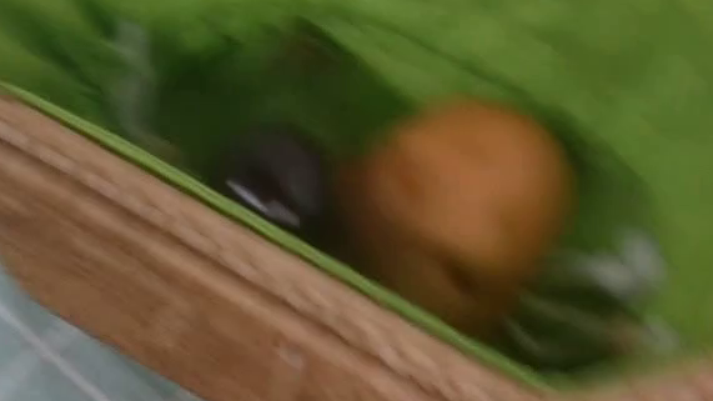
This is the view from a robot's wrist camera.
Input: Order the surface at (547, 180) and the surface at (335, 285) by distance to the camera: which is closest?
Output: That's the surface at (335, 285).
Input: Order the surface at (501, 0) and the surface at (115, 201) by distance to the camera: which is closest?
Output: That's the surface at (115, 201).
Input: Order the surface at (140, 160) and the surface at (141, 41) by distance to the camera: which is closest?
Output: That's the surface at (140, 160).
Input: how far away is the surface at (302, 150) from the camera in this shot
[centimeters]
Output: I'd estimate 31.2 cm.
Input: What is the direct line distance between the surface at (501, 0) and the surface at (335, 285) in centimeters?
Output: It's about 13.7 cm.
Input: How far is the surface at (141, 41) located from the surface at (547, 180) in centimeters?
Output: ~15.0 cm
